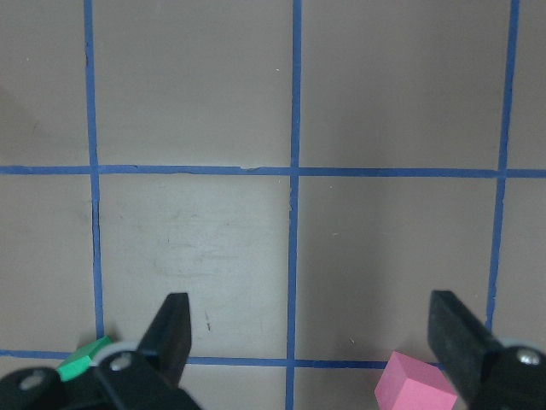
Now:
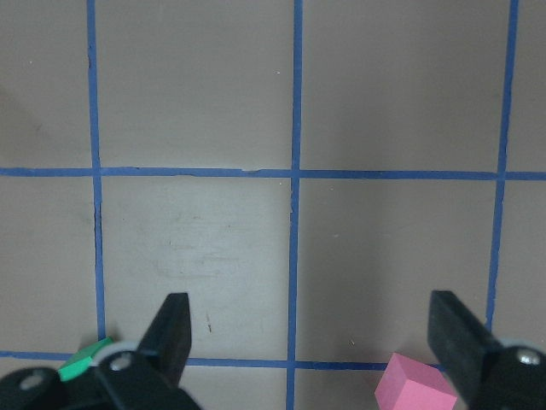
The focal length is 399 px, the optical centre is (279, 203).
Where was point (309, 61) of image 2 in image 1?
[308, 57]
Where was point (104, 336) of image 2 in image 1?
[102, 335]
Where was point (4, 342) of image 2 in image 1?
[2, 341]
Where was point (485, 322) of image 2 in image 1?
[484, 321]
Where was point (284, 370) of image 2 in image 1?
[283, 368]
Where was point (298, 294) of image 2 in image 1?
[297, 292]
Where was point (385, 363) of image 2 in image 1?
[384, 361]
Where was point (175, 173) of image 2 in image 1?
[173, 171]
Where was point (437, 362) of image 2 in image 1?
[437, 361]
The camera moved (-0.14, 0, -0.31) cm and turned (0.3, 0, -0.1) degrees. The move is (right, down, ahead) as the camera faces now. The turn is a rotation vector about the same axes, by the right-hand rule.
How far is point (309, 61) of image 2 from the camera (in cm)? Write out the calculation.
Match in image 1: (308, 57)
Lens distortion: small
With the camera's turn undone = (308, 57) rotated by (-0.3, 0, 0.1) degrees = (308, 59)
Shift in y = 59 - 61 = -2 px, too small to triangulate
Depth by eye ≈ 45.7 cm
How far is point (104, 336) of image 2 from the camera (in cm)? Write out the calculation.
Match in image 1: (102, 335)
Lens distortion: small
With the camera's turn undone = (102, 335) rotated by (-0.3, 0, 0.1) degrees = (101, 337)
Shift in x = 101 - 104 = -3 px, too small to triangulate
Depth by eye ≈ 50.5 cm
